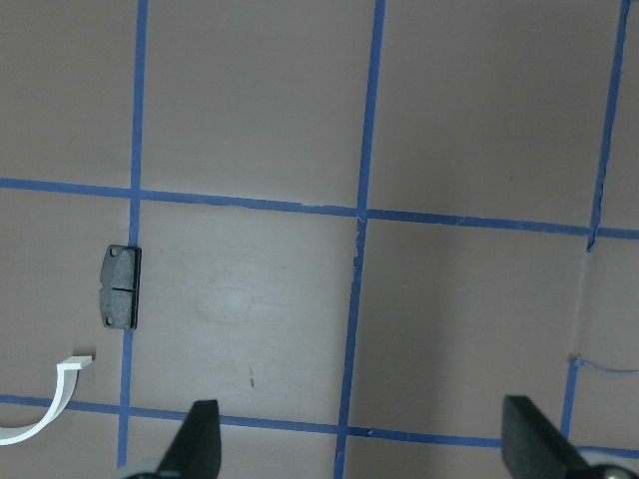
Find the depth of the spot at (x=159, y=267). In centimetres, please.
That's 49.2 cm.
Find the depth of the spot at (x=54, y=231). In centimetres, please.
That's 49.1 cm.
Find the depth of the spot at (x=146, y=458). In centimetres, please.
That's 51.2 cm.
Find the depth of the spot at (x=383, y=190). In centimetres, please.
That's 48.1 cm.
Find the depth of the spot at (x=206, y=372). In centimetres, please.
That's 50.2 cm.
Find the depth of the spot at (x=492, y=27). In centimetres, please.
That's 46.5 cm.
